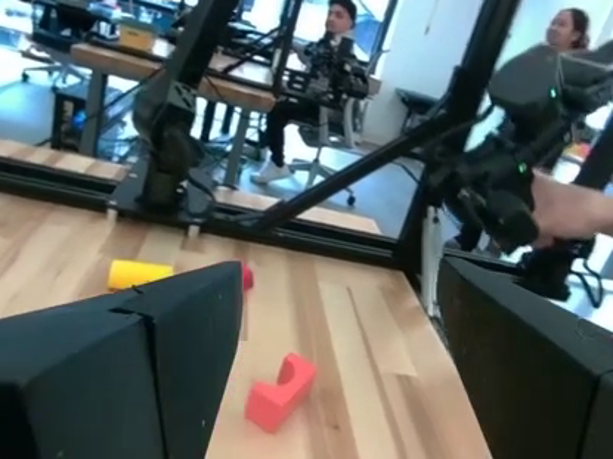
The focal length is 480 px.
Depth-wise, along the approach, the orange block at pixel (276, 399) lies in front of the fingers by 20 cm.
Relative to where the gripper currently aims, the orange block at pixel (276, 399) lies 3 cm left and 22 cm down.
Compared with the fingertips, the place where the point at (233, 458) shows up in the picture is lower.
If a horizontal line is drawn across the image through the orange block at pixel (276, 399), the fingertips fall above it.
